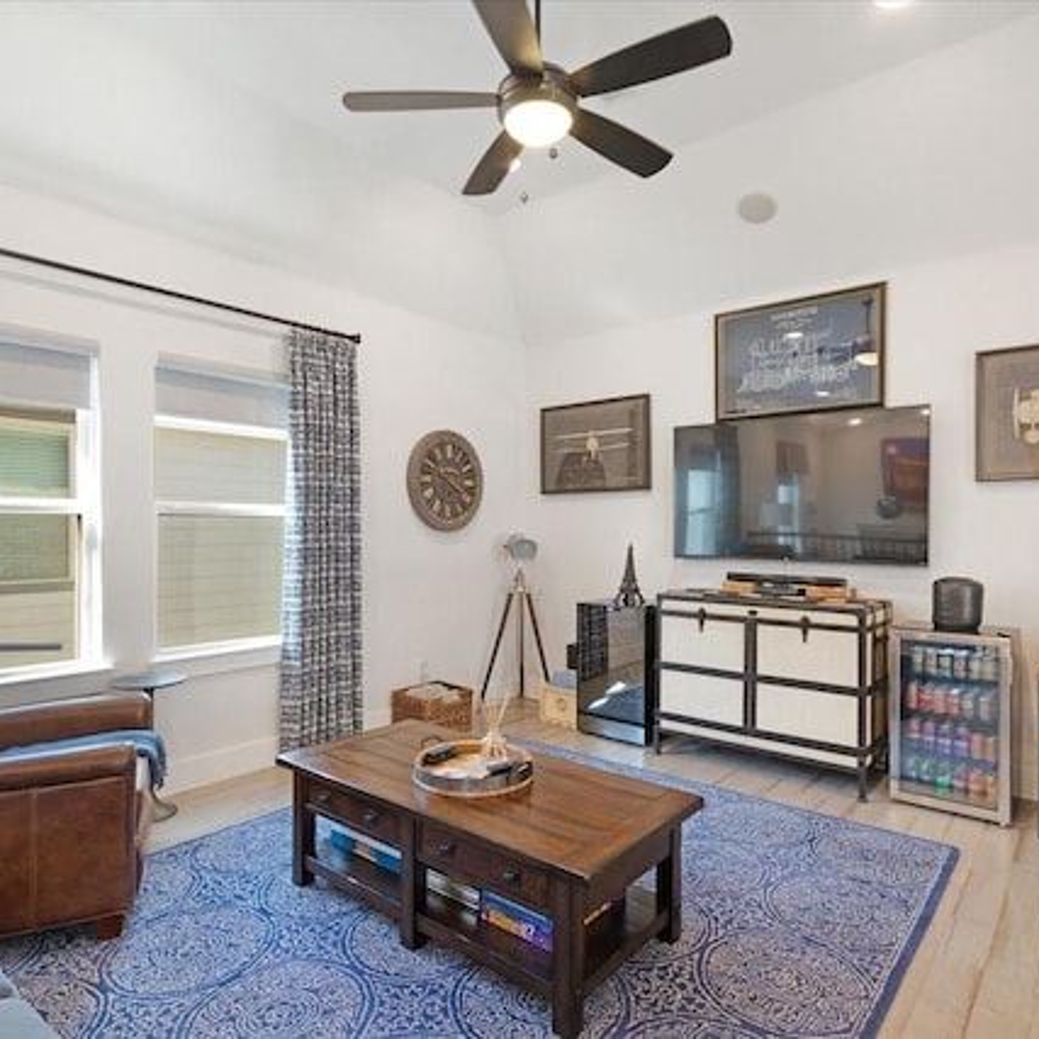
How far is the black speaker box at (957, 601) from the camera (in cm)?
338.5
